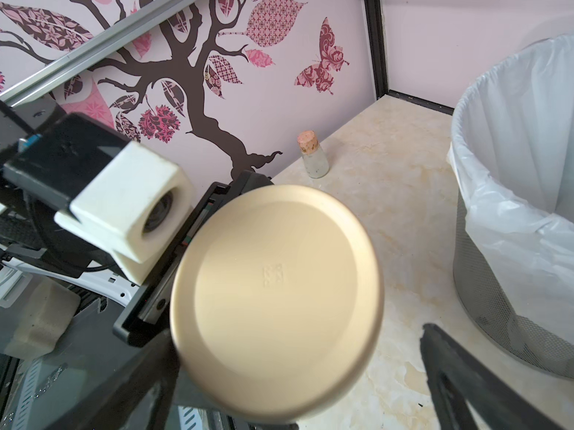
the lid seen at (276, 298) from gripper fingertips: 2 cm
